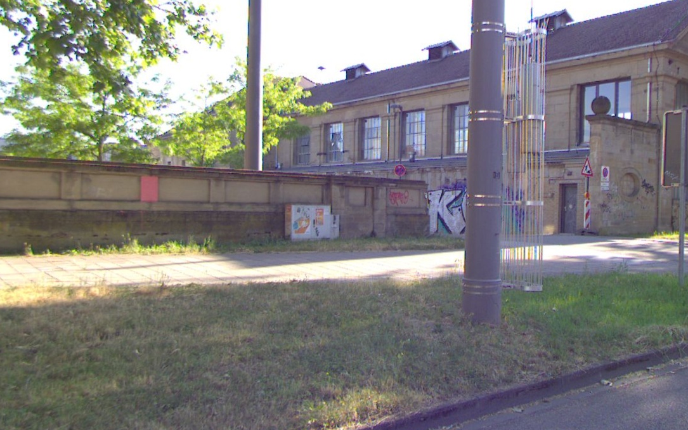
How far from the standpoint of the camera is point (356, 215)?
16.8 meters

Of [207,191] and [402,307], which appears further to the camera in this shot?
[207,191]

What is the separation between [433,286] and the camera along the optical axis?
8984mm

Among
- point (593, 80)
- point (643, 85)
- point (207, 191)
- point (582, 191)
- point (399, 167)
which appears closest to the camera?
point (207, 191)

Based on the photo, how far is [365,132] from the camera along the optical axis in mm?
44040

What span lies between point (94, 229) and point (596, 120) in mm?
18492

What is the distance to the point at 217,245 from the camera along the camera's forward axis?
1352cm

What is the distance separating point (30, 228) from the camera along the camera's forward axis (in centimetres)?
1238

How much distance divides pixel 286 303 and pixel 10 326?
9.30 ft

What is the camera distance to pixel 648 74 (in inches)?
1030

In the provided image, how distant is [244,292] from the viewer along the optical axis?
829cm

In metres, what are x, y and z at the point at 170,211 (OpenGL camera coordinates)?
(-3.71, 0.08, -13.91)

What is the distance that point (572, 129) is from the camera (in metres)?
29.5

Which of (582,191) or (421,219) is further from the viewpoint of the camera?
(582,191)

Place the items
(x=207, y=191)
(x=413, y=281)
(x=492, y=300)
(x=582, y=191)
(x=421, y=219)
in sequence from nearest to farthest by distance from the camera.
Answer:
(x=492, y=300) < (x=413, y=281) < (x=207, y=191) < (x=421, y=219) < (x=582, y=191)

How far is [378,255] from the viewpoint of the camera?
12.5 m

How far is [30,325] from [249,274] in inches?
156

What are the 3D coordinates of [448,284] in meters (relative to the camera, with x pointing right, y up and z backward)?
(1.50, -0.96, -8.89)

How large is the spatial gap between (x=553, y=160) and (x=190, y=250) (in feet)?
56.6

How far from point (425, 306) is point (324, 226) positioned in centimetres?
827

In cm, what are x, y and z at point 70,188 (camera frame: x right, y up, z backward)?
(-532, 52, -1283)

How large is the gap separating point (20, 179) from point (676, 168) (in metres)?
11.7

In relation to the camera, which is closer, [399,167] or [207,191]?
[207,191]
